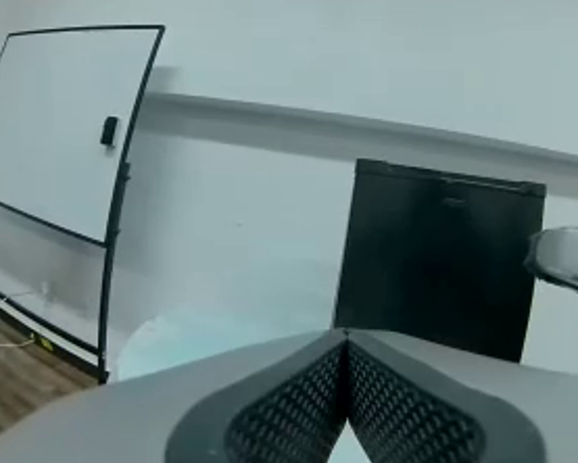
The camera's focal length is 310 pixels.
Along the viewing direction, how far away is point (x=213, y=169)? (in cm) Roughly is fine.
The depth is 136 cm.
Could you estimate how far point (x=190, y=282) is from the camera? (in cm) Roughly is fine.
Somewhere near 141 cm.
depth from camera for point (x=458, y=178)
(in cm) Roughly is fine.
Close to 54 cm.
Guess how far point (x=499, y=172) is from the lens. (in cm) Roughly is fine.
Depth: 107 cm.
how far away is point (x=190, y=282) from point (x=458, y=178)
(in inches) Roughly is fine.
I'd say 47 in.
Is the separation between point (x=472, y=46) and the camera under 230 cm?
Yes
